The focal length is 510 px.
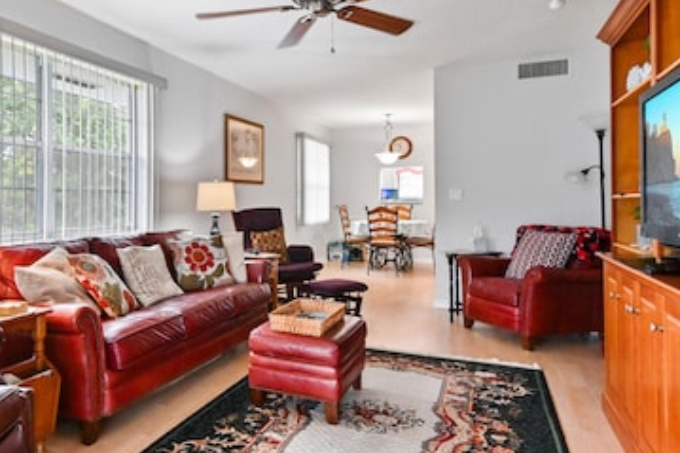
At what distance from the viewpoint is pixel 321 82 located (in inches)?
241

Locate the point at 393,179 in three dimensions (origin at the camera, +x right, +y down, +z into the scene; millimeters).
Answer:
(881, -864, 9675)

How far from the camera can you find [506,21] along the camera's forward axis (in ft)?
14.4

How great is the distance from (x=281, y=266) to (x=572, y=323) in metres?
2.61

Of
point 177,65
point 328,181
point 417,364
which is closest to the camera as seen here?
point 417,364

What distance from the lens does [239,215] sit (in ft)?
17.6

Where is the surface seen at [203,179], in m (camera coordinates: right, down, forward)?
(-1.45, -0.49, 5.21)

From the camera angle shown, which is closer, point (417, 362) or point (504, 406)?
point (504, 406)

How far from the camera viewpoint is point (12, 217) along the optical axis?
300 centimetres

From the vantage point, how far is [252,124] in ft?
20.4

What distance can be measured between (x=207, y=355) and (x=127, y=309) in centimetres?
58

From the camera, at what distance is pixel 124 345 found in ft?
7.77

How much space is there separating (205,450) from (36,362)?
2.77 feet

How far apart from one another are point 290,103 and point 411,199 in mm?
3317

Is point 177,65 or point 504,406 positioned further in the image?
point 177,65

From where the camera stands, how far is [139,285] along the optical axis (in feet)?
10.5

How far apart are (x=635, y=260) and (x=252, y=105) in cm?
476

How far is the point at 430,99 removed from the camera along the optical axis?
730 cm

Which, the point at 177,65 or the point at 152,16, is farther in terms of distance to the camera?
the point at 177,65

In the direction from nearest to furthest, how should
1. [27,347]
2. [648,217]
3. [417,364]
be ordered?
[27,347], [648,217], [417,364]

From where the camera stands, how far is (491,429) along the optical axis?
263cm

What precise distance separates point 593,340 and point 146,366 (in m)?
3.50

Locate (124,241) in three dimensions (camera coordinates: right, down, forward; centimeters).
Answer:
(-158, 11, 352)
